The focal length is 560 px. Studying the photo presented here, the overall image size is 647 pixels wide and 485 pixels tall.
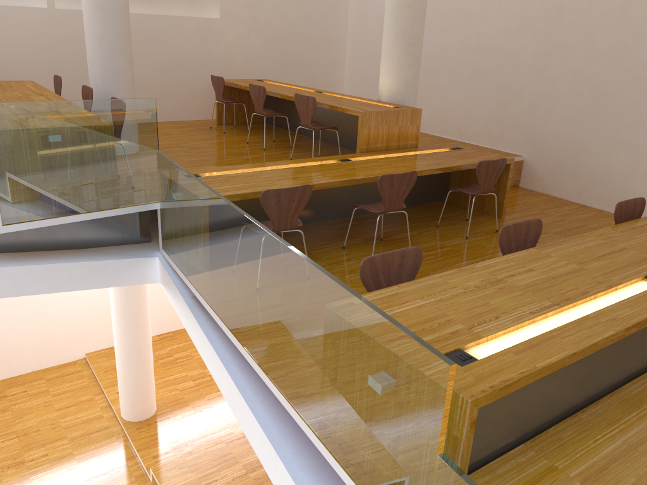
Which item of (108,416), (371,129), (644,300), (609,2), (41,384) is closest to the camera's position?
(644,300)

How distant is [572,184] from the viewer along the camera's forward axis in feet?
20.6

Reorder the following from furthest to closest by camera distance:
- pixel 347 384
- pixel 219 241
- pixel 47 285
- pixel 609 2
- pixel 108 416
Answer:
pixel 108 416 → pixel 609 2 → pixel 47 285 → pixel 219 241 → pixel 347 384

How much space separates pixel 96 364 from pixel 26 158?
511 cm

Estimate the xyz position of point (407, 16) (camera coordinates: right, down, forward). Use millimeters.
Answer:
(852, -2283, 5662)

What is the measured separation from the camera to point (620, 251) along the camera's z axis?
10.0ft

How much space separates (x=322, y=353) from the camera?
2282mm

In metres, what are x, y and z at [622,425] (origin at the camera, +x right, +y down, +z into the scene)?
(1.15, 0.70, 2.15)

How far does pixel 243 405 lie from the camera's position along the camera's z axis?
3.07 metres

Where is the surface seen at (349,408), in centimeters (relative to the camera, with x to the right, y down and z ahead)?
(10, 64, 215)

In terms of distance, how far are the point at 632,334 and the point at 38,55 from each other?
6915 millimetres

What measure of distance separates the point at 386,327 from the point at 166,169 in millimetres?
2605

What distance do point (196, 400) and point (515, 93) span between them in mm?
5544

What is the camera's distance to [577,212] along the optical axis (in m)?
5.90

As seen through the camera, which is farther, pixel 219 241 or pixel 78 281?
pixel 78 281

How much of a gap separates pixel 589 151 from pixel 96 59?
203 inches

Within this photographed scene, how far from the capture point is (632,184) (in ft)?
18.8

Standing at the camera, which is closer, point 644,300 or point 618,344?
point 618,344

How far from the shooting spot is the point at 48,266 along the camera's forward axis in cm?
386

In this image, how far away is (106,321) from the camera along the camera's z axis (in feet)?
27.1

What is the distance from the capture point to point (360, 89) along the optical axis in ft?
29.6

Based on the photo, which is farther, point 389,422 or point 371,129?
point 371,129

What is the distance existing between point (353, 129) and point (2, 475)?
17.8ft
